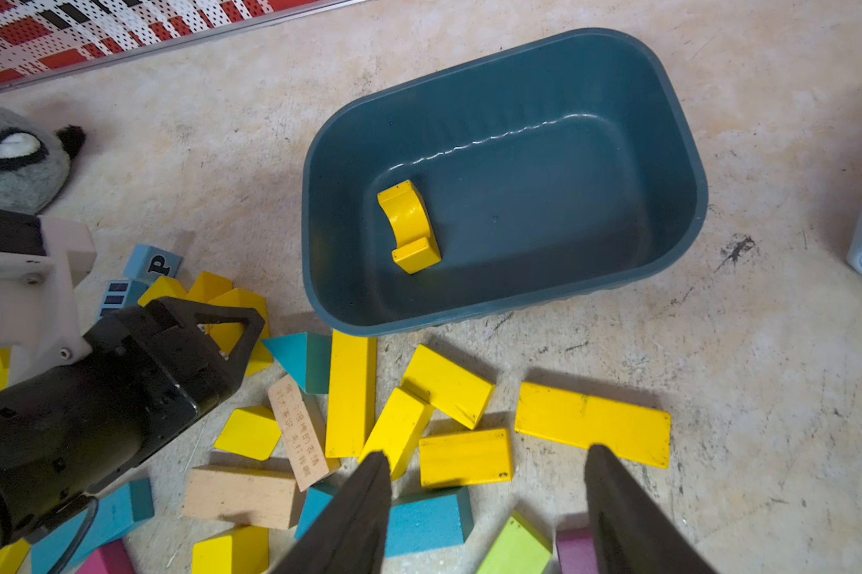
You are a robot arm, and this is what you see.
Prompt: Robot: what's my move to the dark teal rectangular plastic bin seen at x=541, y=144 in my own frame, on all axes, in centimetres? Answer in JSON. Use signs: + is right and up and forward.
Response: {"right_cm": 4.5, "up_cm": 5.0, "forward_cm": 24.1}

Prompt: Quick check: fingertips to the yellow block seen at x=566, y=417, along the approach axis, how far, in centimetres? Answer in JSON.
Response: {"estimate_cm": 9.9}

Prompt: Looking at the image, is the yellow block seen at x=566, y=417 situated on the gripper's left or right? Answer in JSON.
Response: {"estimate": "right"}

